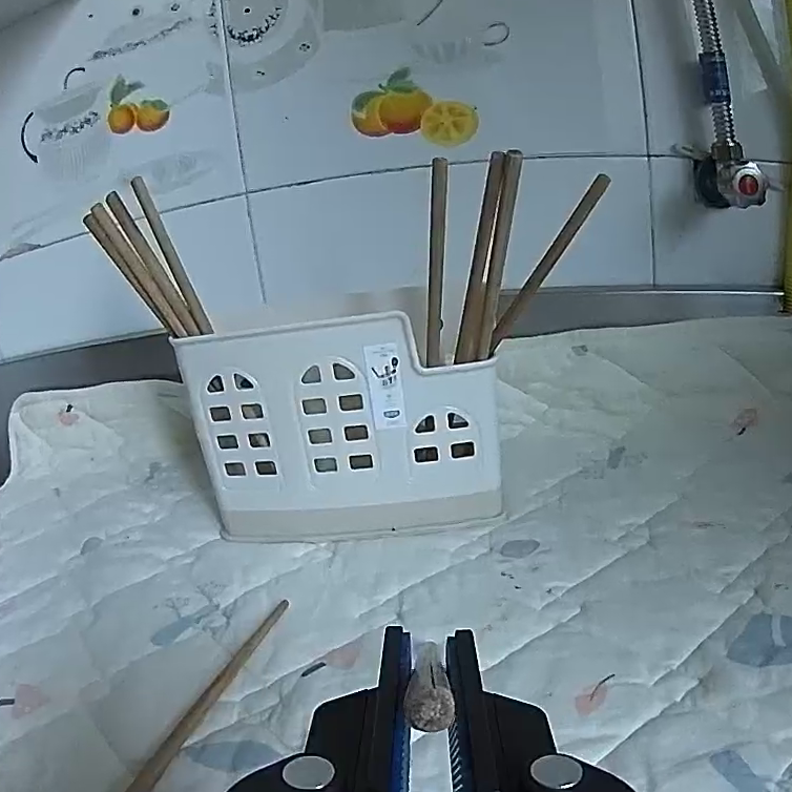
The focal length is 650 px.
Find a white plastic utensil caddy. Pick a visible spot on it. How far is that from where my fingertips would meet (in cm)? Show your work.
Where the fingertips would meet: at (425, 664), depth ≈ 12.9 cm
White plastic utensil caddy: at (325, 429), depth ≈ 38.1 cm
Ahead = object depth − fingertip depth = 38.1 − 12.9 = 25.2 cm
Right of the fingertips ≈ -5.7 cm
Down from the fingertips ≈ -7.1 cm
Distance = √(ahead² + right² + down²) = √(25.2² + (-5.7)² + (-7.1)²) = 26.8 cm
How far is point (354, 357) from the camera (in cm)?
35.9
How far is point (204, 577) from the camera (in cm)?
38.9
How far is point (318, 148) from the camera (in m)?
0.471
